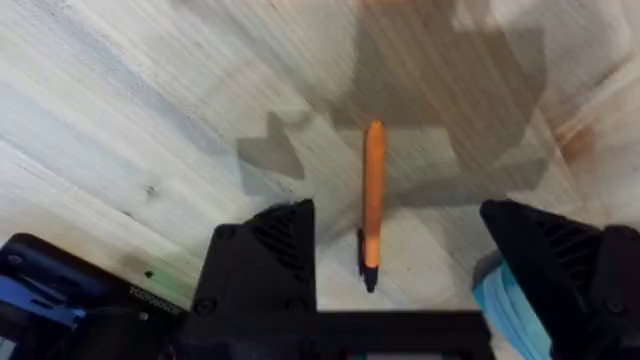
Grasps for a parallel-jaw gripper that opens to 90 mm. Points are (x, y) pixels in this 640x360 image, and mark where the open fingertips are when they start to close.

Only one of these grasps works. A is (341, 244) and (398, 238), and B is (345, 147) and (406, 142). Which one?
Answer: A

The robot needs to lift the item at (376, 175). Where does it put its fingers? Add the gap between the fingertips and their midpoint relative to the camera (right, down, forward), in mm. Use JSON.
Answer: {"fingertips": [[344, 221], [396, 218]], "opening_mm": 34, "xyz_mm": [35, 24, 238]}

